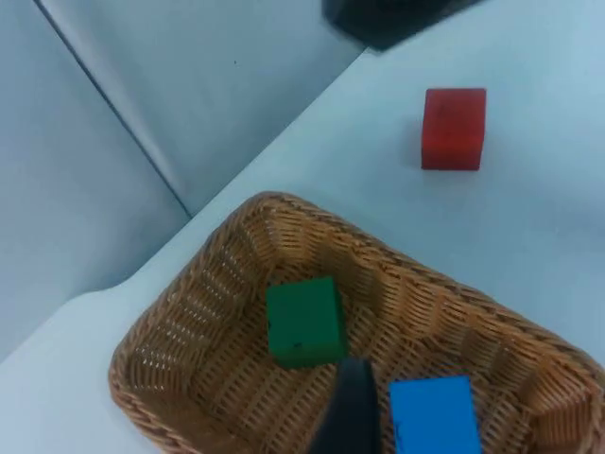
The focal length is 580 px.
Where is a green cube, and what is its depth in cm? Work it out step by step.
Pixel: (304, 322)
Endpoints: (300, 281), (310, 366)
Size in the image = √((310 − 300)² + (366 − 281)²) = 86 px
Physical size ≈ 6.5 cm
Distance from the camera = focal length × physical size ÷ size in the image = 580 × 6.5 ÷ 86 = 43.8 cm
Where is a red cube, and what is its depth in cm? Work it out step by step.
Pixel: (455, 129)
Endpoints: (452, 169), (455, 88)
Size in the image = √((455 − 452)² + (169 − 88)²) = 81 px
Physical size ≈ 6.7 cm
Distance from the camera = focal length × physical size ÷ size in the image = 580 × 6.7 ÷ 81 = 48.0 cm
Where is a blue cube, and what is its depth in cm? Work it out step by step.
Pixel: (433, 414)
Endpoints: (392, 421), (476, 414)
Size in the image = √((476 − 392)² + (421 − 414)²) = 84 px
Physical size ≈ 5.0 cm
Distance from the camera = focal length × physical size ÷ size in the image = 580 × 5.0 ÷ 84 = 34.5 cm
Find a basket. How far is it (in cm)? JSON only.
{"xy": [189, 322], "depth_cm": 44.2}
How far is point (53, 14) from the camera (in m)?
0.368
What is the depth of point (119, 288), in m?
0.511
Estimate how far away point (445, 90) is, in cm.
48.6
